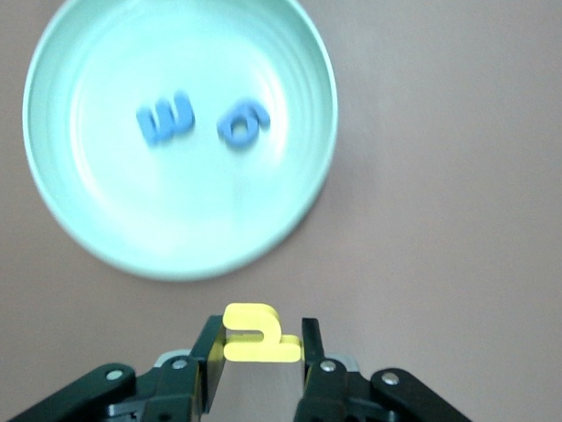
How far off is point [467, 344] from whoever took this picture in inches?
About 9.2 inches.
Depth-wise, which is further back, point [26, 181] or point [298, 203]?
Point [26, 181] is farther.
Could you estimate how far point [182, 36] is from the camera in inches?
9.5 inches.
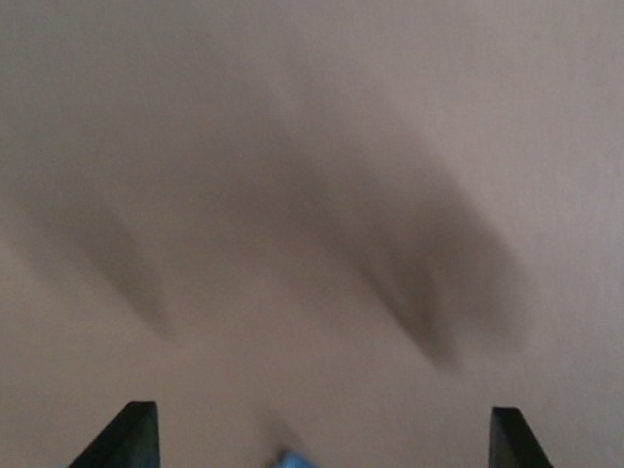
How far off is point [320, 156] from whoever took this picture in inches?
About 6.9 inches.
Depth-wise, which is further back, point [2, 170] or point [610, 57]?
Point [2, 170] is farther.
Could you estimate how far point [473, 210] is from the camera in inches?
6.6 inches.
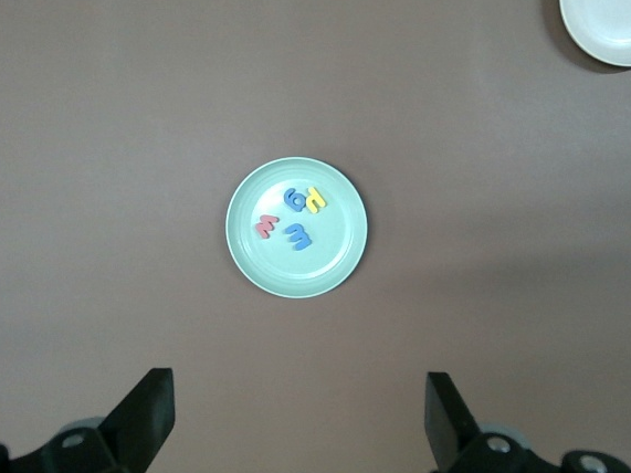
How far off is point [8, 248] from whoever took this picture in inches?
About 25.8 inches.
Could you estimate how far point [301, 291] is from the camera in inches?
24.3 inches.
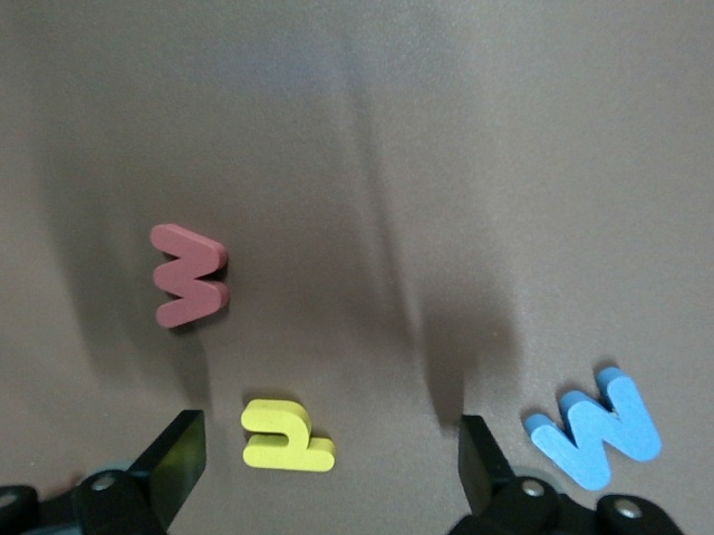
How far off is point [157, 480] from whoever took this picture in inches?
About 4.6 inches.
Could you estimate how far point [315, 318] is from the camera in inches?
6.0 inches.
